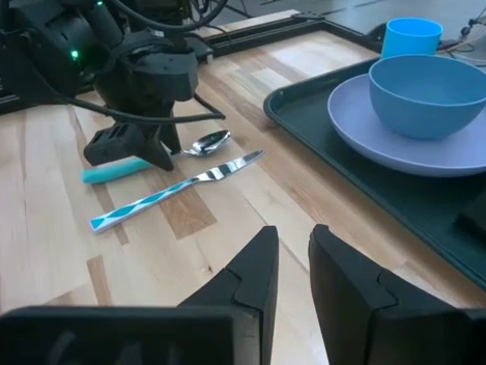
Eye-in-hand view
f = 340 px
Along the line the hand is pointing, how far ahead of the fingertips does the smooth lavender plate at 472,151 lie?
around 12.0 inches

How far must you still advance to be level with the teal handle at 101,174?
around 11.6 inches

State the lateral offset of the tray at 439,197 with respect to the gripper tips.
right 7.6 inches

Under 7.3 inches from my fingertips to the teal-striped utensil at 101,223? (yes/no)
no

How far should you strafe to line up with the smooth lavender plate?
right 9.9 inches

How far forward of the tool tip is the tray, along the tool axis?
around 10.0 inches

